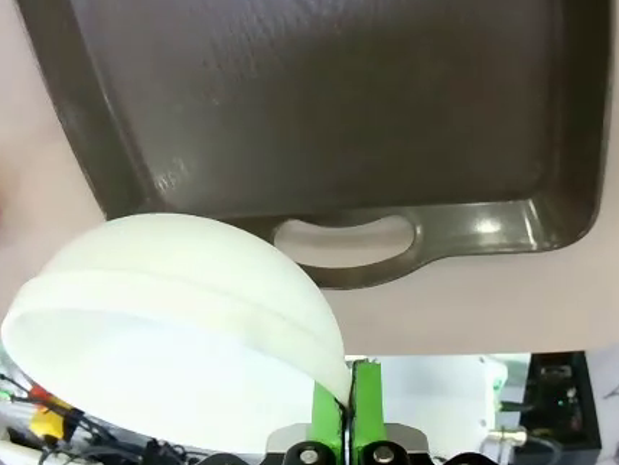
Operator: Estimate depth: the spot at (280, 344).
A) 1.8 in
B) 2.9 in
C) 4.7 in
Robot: C)
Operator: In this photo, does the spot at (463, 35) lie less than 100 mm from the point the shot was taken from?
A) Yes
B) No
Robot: B)
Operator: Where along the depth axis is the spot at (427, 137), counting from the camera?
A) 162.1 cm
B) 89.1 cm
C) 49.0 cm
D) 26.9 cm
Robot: D)
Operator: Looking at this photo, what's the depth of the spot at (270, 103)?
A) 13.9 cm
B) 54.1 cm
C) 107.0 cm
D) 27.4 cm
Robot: D)
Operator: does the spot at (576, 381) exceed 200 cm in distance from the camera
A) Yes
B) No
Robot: B)
